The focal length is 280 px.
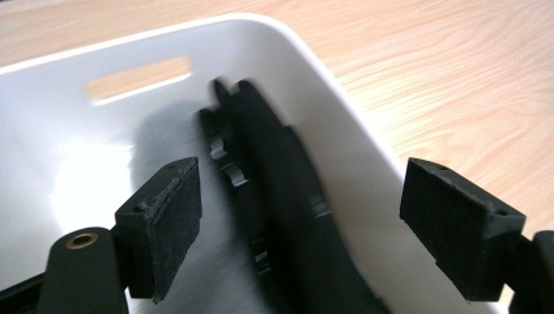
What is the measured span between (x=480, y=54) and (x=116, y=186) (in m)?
0.433

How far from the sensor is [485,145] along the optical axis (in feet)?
0.945

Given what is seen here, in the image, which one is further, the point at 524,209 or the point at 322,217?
the point at 524,209

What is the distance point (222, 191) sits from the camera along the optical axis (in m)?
0.233

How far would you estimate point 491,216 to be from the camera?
0.065 m

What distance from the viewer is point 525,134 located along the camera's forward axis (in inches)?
11.88

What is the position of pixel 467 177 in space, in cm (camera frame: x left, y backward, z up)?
(-18.1, -26.9, -1.9)

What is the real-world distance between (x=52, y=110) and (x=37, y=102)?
10 mm

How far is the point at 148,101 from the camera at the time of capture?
0.700 feet

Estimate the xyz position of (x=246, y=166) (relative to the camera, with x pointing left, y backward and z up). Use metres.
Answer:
(0.020, -0.180, -0.006)

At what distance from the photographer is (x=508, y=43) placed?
372 mm

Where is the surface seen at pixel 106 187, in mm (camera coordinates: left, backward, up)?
(136, -224, -24)

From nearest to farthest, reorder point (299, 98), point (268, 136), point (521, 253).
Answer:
1. point (521, 253)
2. point (268, 136)
3. point (299, 98)

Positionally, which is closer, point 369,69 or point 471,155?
point 471,155

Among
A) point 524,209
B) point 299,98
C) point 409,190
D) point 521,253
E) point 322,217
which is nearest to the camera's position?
point 521,253

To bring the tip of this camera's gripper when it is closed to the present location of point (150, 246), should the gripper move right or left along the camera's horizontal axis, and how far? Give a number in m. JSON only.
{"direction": "left", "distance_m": 0.039}

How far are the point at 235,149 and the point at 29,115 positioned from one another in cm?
13.2

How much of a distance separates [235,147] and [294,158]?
45 millimetres

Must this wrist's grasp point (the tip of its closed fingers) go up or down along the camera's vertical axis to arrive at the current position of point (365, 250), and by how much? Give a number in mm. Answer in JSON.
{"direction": "down", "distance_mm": 59}

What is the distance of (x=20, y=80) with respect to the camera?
0.161 metres

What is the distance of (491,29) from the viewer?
382 mm

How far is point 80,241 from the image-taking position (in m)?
0.063

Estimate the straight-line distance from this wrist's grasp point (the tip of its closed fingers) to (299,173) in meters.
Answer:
0.045

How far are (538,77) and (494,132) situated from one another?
0.420 ft

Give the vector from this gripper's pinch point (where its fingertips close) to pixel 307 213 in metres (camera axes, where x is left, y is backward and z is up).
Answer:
(-0.006, -0.033, -0.022)

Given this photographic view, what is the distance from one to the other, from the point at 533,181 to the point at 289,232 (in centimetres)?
27.7

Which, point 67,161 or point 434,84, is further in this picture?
point 434,84
